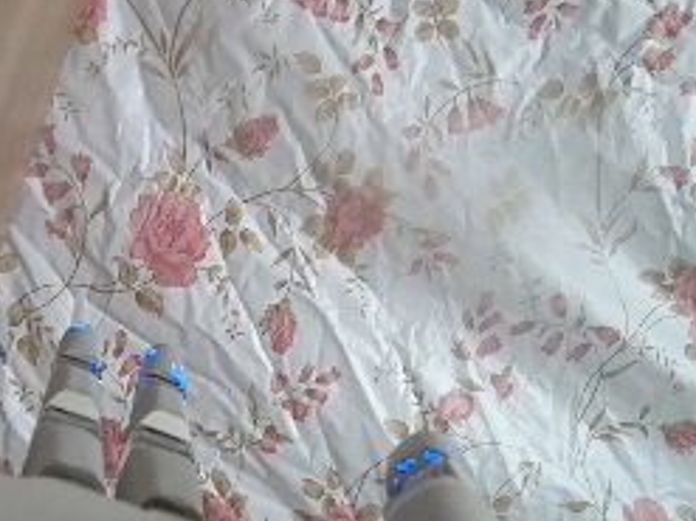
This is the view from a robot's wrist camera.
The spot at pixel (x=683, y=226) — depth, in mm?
747 mm.
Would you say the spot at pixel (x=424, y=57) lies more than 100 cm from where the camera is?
No.
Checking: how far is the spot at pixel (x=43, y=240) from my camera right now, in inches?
20.7 in.
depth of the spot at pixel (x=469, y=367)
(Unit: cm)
67.5 cm.
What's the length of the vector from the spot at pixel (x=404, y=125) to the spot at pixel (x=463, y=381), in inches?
9.2 in.
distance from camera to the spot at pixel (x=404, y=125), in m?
0.651 m.
